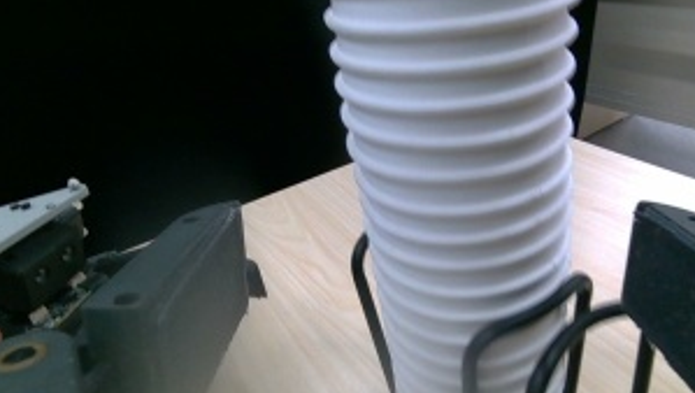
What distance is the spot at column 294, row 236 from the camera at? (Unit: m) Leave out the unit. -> 0.503
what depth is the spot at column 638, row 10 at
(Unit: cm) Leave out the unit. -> 140.6
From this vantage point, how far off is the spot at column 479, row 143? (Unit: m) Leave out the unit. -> 0.155
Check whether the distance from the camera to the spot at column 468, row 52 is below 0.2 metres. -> yes
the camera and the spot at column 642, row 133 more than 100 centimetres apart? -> yes
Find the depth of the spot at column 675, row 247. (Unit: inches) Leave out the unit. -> 3.2
